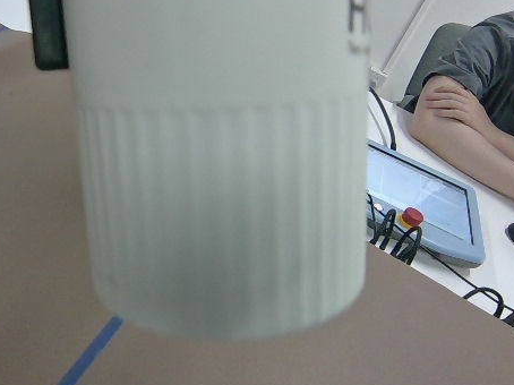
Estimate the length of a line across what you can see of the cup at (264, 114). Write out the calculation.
Actual size ≈ 8.0 cm
Edge pixels: (77, 114), (366, 114)
Size in pixels = 366 − 77 = 289 px
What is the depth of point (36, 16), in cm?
15.1
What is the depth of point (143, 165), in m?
0.134
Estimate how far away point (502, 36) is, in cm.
115.5
